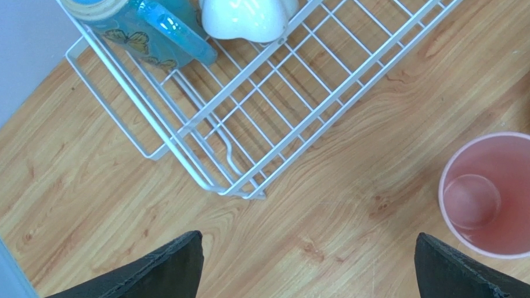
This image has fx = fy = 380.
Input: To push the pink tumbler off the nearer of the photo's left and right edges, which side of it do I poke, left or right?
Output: left
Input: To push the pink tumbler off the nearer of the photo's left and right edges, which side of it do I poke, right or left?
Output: left
